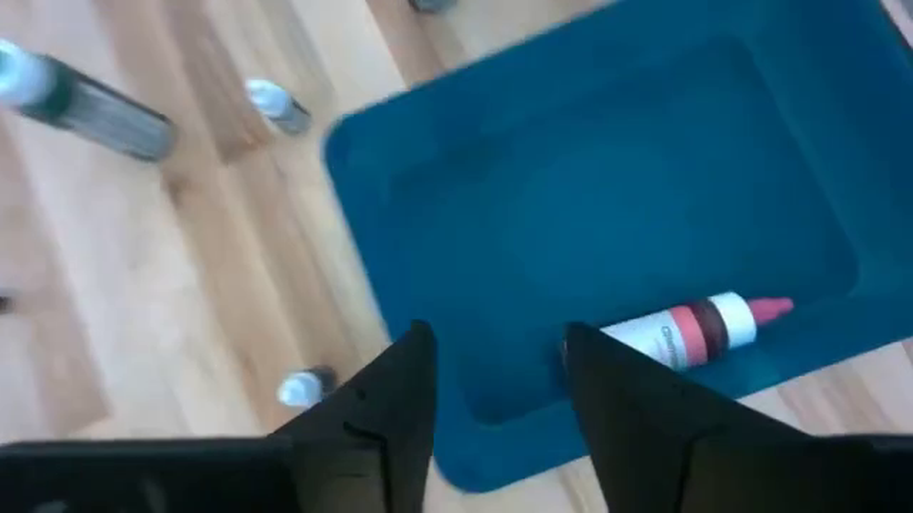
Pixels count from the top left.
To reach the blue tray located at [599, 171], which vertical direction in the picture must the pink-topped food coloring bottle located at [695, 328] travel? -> up
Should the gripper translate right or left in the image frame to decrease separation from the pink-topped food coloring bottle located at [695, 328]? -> right
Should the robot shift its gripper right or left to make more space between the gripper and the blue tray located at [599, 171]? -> left
